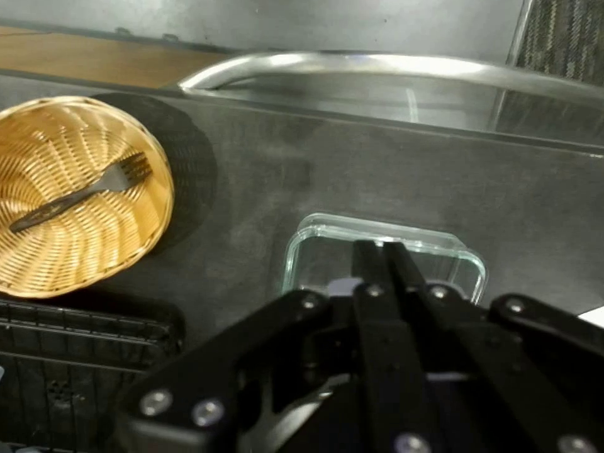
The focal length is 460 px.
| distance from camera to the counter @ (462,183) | 42.9 cm. |
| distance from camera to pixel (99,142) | 42.2 cm. |
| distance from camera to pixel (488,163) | 42.1 cm. |
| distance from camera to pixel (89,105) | 36.9 cm. |
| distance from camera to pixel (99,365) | 48.5 cm. |
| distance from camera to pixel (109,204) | 45.0 cm. |
